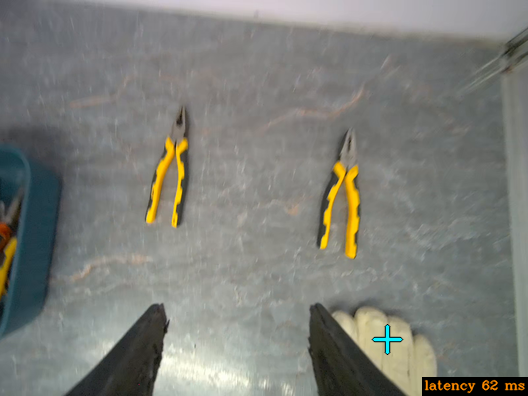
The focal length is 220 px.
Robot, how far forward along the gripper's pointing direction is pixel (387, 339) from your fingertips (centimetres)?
That'd be 11.4 cm.
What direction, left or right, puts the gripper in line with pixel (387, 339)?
It's right for pixel (387, 339).
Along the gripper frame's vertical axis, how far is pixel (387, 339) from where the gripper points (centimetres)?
Looks like 19.4 cm down.
